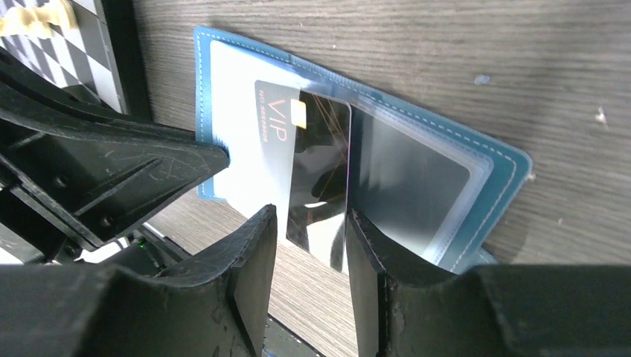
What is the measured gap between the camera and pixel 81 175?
16.1 centimetres

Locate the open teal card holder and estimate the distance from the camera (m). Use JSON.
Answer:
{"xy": [510, 175], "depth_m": 0.102}

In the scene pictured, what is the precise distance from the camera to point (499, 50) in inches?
3.62

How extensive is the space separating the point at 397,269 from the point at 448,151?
52mm

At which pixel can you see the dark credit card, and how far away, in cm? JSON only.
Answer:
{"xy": [320, 134], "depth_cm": 13.4}

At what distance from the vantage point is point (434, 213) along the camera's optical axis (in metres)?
0.12

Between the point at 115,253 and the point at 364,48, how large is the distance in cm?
43.2

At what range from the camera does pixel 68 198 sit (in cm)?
15.6

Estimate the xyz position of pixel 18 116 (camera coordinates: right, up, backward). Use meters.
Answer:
(-0.125, 0.026, -0.133)

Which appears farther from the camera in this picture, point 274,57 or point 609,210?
point 274,57

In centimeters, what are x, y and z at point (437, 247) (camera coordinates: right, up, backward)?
(4.7, -2.7, -12.6)

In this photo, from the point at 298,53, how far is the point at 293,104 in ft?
0.07

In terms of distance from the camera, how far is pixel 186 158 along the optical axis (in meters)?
0.18

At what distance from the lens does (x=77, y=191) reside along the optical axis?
16.3 centimetres

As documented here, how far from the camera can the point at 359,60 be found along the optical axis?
12.2 cm

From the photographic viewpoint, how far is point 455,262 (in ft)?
0.41

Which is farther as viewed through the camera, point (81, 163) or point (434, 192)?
point (81, 163)

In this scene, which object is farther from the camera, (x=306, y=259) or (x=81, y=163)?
(x=306, y=259)

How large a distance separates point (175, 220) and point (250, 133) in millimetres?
217
